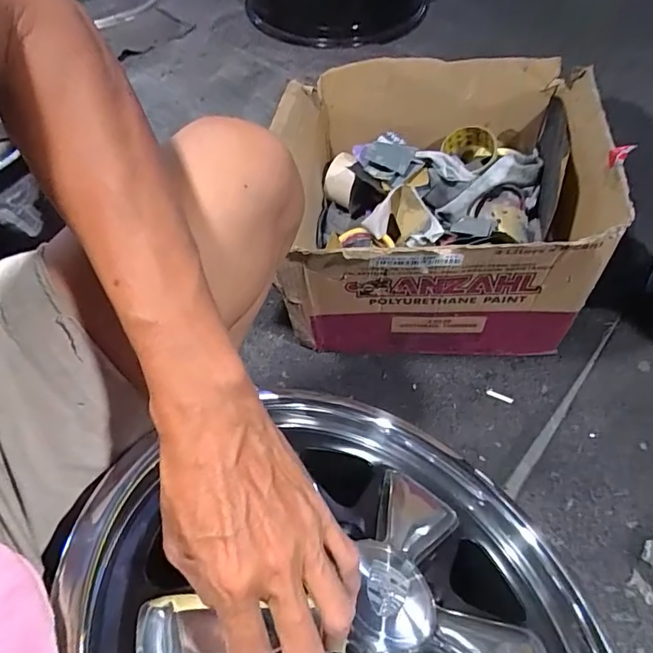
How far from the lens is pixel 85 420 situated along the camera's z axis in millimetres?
321

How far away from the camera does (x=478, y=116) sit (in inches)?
31.07

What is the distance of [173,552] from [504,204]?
0.650m

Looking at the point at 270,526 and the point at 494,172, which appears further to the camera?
the point at 494,172

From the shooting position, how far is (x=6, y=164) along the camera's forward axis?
0.684 meters

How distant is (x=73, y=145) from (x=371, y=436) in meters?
0.374

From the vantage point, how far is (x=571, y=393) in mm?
680

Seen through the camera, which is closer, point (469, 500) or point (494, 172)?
point (469, 500)

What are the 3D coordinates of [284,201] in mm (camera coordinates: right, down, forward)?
(-31, -91, 348)

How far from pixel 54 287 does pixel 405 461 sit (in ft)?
1.168

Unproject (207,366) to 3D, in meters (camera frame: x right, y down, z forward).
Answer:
(-0.064, 0.022, 0.259)

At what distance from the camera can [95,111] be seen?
249mm

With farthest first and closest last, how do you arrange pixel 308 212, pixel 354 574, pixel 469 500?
pixel 308 212, pixel 469 500, pixel 354 574

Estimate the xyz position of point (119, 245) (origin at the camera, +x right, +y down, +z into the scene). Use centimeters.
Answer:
(-10.9, -4.3, 25.4)

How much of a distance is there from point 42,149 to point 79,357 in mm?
129

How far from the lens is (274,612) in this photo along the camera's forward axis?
0.239 metres

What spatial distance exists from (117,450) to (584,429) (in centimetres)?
59.3

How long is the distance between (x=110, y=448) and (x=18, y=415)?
0.202ft

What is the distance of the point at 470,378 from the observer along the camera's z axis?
0.697 meters

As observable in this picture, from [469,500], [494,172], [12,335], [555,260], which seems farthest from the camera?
[494,172]

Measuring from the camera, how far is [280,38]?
1222 mm

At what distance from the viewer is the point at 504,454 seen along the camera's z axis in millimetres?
635
